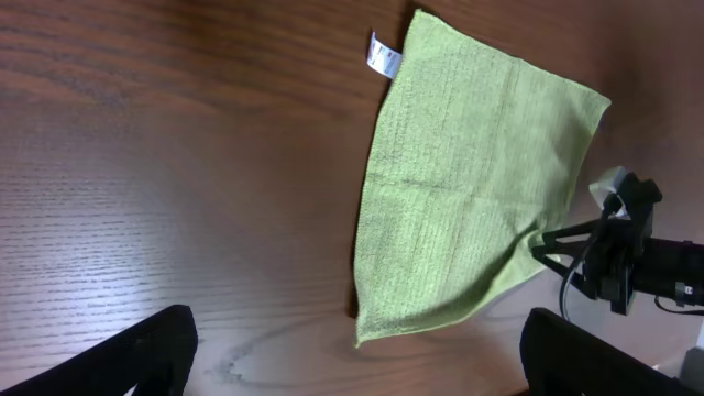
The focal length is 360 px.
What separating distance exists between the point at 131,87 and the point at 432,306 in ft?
1.137

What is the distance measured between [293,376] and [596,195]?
346 mm

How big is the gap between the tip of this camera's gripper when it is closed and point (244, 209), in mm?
206

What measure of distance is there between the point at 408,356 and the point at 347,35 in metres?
0.338

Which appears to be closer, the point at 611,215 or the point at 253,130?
the point at 253,130

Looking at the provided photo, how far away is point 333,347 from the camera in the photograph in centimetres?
35.1

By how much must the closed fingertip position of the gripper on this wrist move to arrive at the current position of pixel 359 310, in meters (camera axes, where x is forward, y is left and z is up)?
(0.260, -0.005, -0.078)

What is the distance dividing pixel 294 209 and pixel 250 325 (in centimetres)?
10.7

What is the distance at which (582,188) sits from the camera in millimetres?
483

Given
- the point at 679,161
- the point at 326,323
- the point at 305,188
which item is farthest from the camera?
the point at 679,161

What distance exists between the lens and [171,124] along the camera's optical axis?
24.5 cm

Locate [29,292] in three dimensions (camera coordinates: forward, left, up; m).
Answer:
(0.229, 0.211, -0.060)

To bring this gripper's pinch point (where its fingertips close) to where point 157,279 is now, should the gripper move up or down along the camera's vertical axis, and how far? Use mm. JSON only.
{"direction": "down", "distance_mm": 27}

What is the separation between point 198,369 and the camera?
293 mm

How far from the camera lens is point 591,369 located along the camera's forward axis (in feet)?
0.219

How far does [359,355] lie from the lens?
1.210 feet

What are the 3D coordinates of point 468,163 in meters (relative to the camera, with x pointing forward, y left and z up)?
(0.377, -0.120, 0.037)

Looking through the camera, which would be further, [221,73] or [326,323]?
[326,323]

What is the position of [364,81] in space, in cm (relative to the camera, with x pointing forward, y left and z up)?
(30.3, -0.8, 9.9)

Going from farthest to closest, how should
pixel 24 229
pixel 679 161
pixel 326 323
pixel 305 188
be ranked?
pixel 679 161 → pixel 326 323 → pixel 305 188 → pixel 24 229

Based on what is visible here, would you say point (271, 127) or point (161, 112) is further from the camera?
point (271, 127)

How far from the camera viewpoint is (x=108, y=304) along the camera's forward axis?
25.1cm

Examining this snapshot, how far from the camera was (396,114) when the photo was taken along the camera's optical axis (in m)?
0.324

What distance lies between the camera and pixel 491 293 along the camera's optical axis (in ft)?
1.446

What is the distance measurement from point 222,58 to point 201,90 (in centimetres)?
2.7

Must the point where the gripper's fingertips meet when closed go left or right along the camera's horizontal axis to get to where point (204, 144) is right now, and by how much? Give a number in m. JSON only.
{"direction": "left", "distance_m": 0.108}

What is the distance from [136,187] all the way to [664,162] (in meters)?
0.729
